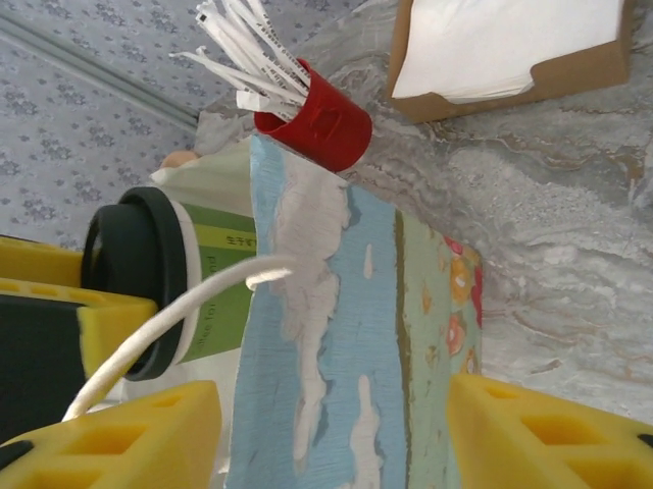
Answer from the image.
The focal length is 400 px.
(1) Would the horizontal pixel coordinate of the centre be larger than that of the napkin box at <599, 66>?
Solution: no
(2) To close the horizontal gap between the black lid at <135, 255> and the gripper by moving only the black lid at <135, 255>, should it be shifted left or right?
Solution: right
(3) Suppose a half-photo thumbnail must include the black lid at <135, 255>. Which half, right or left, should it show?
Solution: left
